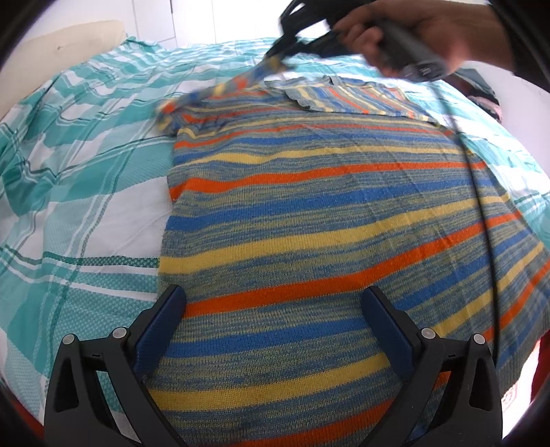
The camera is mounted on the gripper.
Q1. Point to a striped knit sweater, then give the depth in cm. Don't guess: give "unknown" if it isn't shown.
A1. (327, 220), 12.0 cm

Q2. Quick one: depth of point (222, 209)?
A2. 12.7 cm

